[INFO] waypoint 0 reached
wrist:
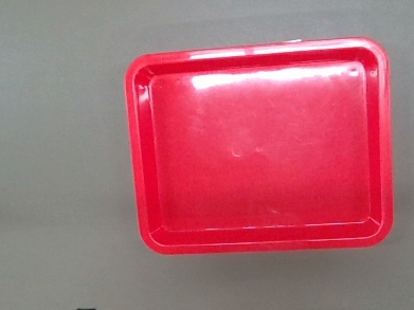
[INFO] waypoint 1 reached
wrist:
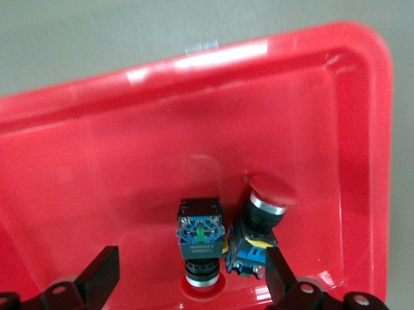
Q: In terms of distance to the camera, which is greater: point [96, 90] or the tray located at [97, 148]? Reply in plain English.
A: Looking at point [96, 90] and the tray located at [97, 148], the one further back is the tray located at [97, 148].
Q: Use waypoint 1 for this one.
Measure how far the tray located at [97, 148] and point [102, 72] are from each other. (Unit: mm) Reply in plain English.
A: The straight-line distance between the tray located at [97, 148] and point [102, 72] is 57 millimetres.
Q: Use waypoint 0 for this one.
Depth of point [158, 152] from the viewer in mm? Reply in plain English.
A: The estimated depth of point [158, 152] from the camera is 569 millimetres.
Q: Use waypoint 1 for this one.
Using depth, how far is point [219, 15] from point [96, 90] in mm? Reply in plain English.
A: The actual distance between point [219, 15] and point [96, 90] is close to 95 millimetres.
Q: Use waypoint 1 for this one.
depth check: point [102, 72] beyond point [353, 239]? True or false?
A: false
